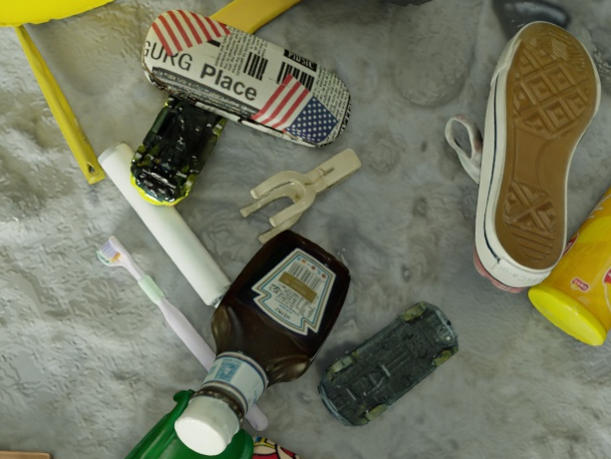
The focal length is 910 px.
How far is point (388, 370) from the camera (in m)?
0.704
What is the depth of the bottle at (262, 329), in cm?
65.1
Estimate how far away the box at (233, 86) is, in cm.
70.5
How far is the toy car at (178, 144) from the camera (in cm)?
70.1
